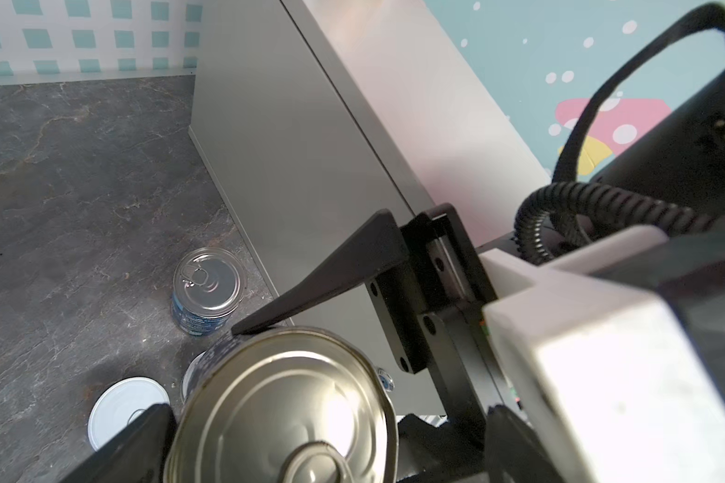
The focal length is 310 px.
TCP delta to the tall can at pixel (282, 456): Left by 0.013 metres, then down by 0.011 metres, then back by 0.002 metres
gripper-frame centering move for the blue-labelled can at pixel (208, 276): Left by 0.142 metres, then down by 0.115 metres
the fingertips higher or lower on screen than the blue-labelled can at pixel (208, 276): Lower
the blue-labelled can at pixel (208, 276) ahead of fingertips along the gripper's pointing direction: 0.268 metres
